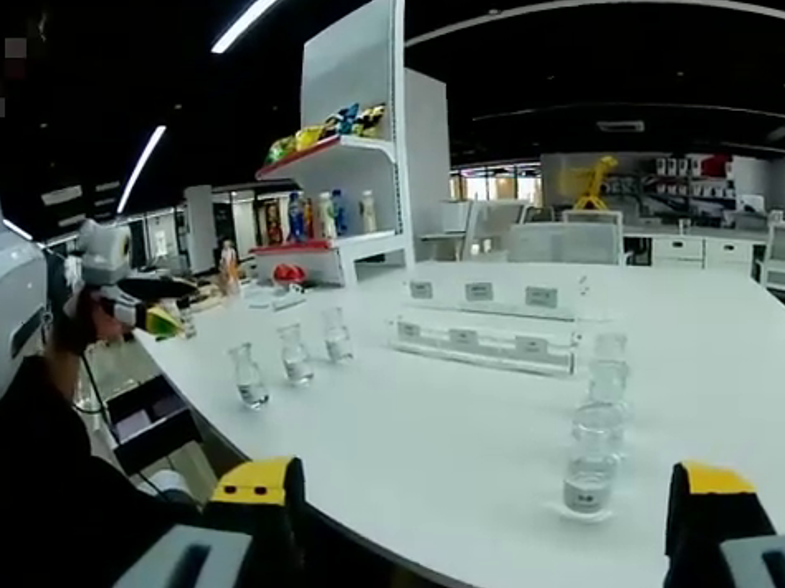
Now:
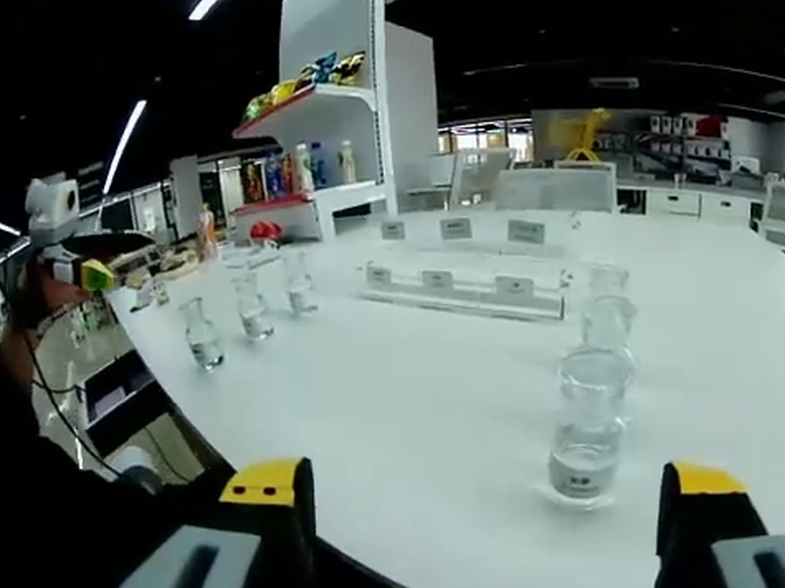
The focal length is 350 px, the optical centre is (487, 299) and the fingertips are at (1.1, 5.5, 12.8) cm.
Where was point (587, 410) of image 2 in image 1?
[589, 447]
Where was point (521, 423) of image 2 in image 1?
[541, 461]
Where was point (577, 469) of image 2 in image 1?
[583, 489]
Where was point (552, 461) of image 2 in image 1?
[566, 486]
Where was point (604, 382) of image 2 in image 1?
[603, 427]
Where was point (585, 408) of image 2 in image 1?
[588, 446]
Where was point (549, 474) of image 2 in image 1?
[563, 497]
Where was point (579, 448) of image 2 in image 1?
[586, 476]
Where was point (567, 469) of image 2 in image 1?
[576, 490]
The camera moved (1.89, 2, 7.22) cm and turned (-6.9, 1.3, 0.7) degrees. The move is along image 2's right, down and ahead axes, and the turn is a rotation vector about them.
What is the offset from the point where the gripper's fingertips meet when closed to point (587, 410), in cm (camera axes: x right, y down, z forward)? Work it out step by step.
Match in image 1: (589, 447)
Lens distortion: too large to triangulate
Depth ≈ 17.0 cm
Right of the camera ≈ 5.2 cm
Down from the camera ≈ 5.8 cm
Offset = (right, down, depth) - fingertips = (5.2, 5.8, 17.0) - (1.1, 5.5, 12.8) = (4.1, 0.3, 4.2) cm
If I closed now, would that point be between the fingertips? no
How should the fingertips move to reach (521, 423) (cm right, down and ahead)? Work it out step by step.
Match in image 1: (541, 461)
Lens distortion: too large to triangulate
Depth ≈ 26.5 cm
Right of the camera ≈ 2.7 cm
Down from the camera ≈ 9.9 cm
Offset = (right, down, depth) - fingertips = (2.7, 9.9, 26.5) - (1.1, 5.5, 12.8) = (1.6, 4.4, 13.7) cm
If I closed now, would that point be between the fingertips? no
